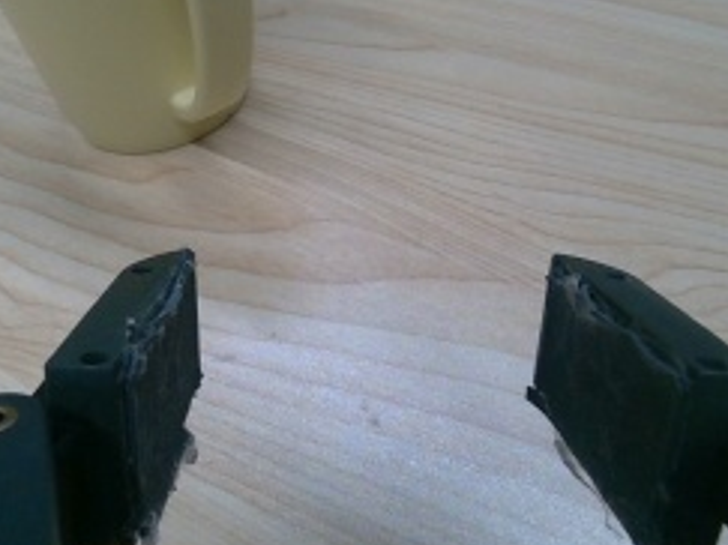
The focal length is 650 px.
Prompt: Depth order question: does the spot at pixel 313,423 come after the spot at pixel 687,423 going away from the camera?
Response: yes

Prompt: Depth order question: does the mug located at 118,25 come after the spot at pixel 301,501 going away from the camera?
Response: yes

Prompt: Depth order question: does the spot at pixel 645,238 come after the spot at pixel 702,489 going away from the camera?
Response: yes

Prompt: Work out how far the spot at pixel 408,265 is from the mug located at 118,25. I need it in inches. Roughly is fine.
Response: 4

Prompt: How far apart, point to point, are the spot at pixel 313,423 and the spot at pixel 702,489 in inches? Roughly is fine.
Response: 4

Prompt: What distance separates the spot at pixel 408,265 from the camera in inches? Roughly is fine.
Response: 7

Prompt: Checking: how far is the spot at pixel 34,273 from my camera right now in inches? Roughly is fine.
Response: 7

